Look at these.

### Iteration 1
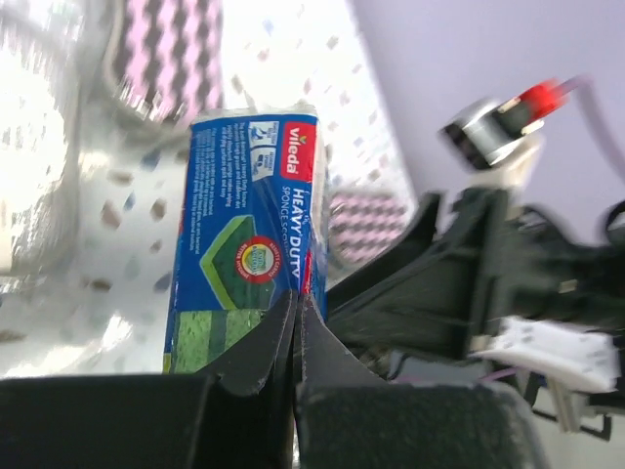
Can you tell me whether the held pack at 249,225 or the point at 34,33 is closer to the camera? held pack at 249,225
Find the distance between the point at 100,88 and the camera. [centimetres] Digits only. 26.0
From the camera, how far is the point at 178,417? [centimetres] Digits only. 3.1
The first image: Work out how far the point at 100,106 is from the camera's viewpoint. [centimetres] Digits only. 26.4
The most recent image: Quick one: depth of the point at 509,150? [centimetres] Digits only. 22.7

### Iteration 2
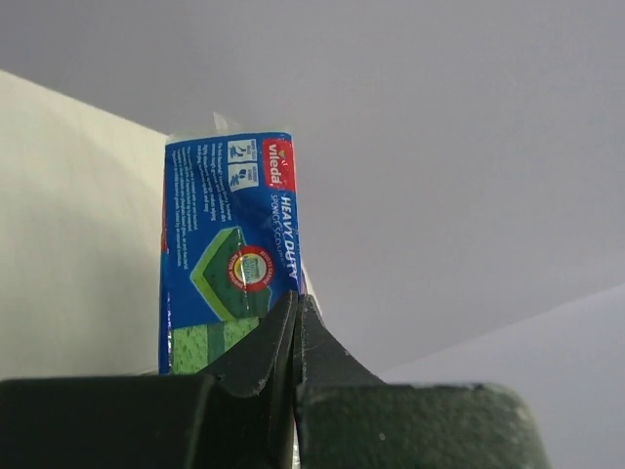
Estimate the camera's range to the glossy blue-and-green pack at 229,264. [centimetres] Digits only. 15.6
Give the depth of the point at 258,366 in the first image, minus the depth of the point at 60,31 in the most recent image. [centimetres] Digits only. -31.4
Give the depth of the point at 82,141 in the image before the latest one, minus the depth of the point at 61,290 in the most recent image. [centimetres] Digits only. 7.1
